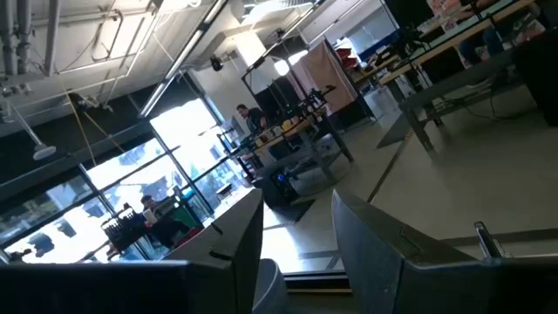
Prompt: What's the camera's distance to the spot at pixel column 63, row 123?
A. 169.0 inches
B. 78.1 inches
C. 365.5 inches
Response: A.

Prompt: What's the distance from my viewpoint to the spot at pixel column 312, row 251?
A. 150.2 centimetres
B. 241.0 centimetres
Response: B.

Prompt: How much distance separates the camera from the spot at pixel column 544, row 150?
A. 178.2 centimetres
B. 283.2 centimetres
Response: A.

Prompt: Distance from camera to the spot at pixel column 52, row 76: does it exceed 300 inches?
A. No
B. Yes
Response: A.

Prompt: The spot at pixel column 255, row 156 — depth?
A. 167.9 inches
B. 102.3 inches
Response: A.

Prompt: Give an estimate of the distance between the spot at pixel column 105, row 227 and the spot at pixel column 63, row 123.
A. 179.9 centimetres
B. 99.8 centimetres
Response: A.

